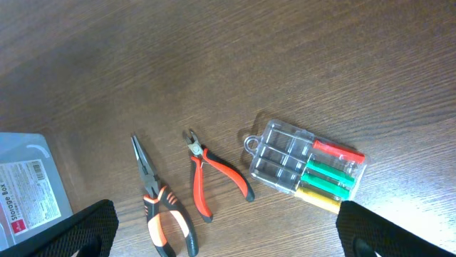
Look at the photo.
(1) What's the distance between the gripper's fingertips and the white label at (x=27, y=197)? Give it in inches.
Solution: about 11.4 inches
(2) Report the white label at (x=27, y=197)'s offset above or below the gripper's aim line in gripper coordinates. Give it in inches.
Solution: 4.4 inches down
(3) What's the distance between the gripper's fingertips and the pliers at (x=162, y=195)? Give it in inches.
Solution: about 8.3 inches
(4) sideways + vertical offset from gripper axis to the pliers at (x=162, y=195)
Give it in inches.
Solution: 3.1 inches left, 4.8 inches down
